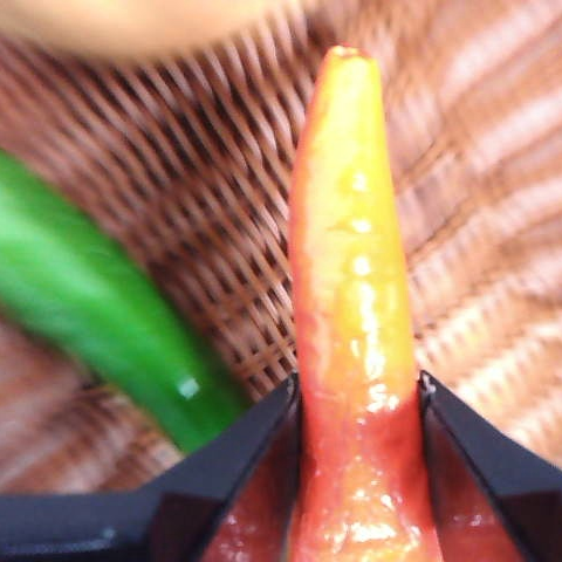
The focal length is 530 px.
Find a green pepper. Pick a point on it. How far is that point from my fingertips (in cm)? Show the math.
Where the fingertips would meet: at (360, 389), depth ≈ 13.3 cm
Green pepper: at (60, 278), depth ≈ 12.5 cm
Ahead = object depth - fingertip depth = 12.5 - 13.3 = -0.8 cm
Right of the fingertips ≈ -7.0 cm
Down from the fingertips ≈ -2.8 cm
Straight-line distance = √(ahead² + right² + down²) = √((-0.8)² + (-7.0)² + (-2.8)²) = 7.6 cm
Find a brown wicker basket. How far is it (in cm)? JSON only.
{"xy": [559, 158], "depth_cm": 13.6}
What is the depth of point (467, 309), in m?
0.166
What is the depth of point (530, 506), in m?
0.076
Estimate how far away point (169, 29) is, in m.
0.126
